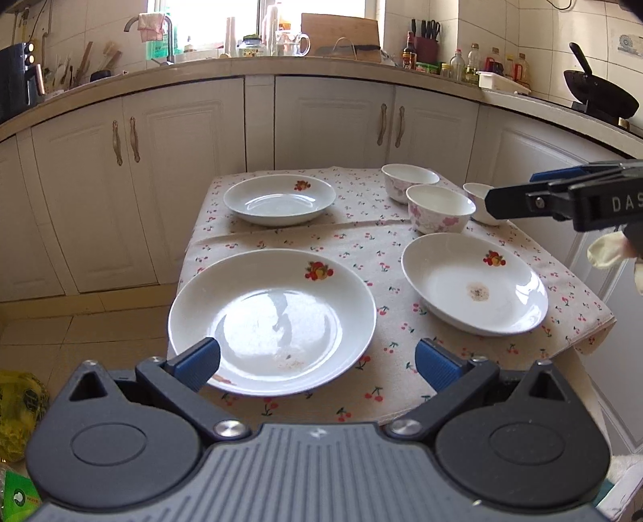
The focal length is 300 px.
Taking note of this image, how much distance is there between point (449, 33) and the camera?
37.42 inches

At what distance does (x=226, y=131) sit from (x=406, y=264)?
70.8 centimetres

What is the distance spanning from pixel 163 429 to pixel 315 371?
0.182m

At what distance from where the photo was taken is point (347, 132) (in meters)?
0.866

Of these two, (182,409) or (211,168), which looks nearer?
(182,409)

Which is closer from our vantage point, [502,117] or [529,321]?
[529,321]

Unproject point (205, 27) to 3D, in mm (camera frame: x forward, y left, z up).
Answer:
(931, 500, 1080)

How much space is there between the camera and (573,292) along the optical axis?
12.40 inches

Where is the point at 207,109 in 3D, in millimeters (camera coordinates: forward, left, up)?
(720, 314, 457)

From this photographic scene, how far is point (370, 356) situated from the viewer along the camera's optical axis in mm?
248

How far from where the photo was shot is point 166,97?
663 millimetres

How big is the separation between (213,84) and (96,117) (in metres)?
0.375

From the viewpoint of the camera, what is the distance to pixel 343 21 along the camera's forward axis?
97.7 centimetres

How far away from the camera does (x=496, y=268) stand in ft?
1.116

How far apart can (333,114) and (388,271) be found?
670 mm

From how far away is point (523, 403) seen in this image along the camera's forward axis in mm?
56

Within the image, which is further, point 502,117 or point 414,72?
point 502,117
